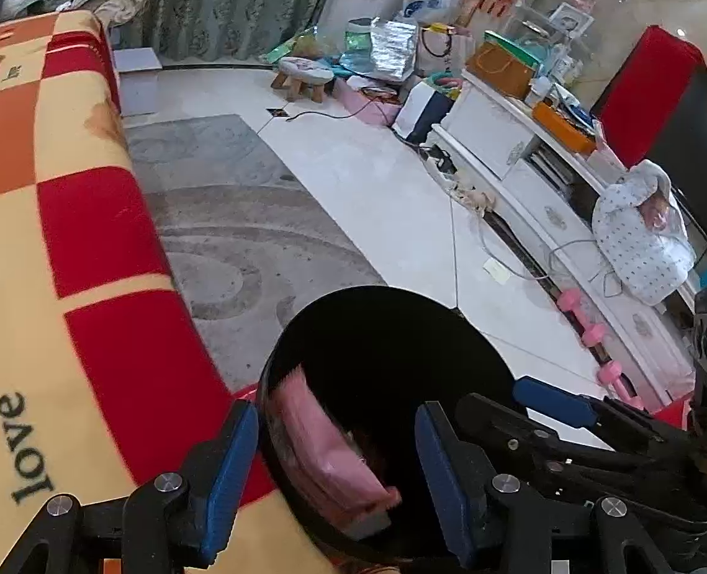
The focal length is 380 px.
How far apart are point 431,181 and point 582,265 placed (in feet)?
2.308

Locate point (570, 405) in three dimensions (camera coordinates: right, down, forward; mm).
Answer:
(133, 69, 198)

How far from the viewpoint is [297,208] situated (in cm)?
108.6

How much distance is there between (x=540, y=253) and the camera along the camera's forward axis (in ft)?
4.572

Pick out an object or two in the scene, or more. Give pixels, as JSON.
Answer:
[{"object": "pink packet", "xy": [334, 458]}, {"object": "blanket-covered desk", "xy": [1, 237]}]

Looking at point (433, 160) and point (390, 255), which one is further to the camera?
point (433, 160)

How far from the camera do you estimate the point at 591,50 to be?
1.271 metres

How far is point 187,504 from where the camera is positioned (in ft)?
0.225

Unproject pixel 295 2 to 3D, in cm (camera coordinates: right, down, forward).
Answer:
(-30.5, -165.8, 174.4)

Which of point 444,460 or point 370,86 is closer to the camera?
point 444,460

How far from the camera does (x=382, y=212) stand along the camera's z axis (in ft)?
4.098

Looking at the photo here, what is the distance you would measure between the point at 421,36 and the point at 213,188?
4.433 ft

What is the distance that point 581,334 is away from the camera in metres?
1.281

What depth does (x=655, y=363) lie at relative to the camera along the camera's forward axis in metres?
1.067

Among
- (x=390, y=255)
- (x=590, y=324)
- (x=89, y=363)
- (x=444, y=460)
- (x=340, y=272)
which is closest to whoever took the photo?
(x=444, y=460)

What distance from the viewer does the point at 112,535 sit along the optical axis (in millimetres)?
56

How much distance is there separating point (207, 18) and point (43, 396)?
2081mm

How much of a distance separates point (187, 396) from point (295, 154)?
124.4 cm
